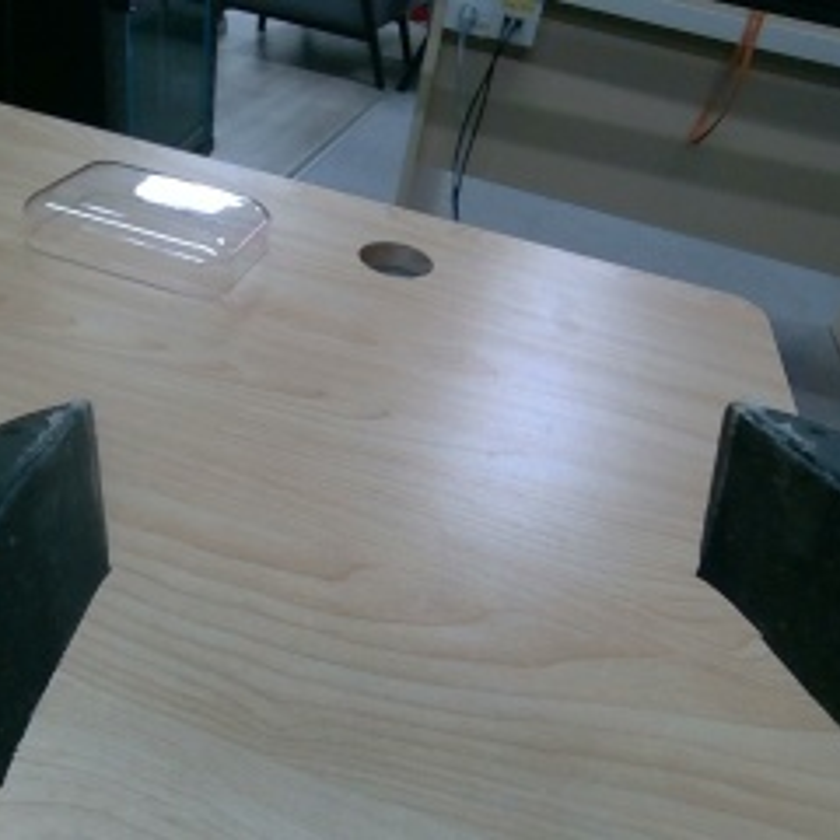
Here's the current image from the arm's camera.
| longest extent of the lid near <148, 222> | 13.7 centimetres |
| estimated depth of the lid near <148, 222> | 43.4 centimetres |
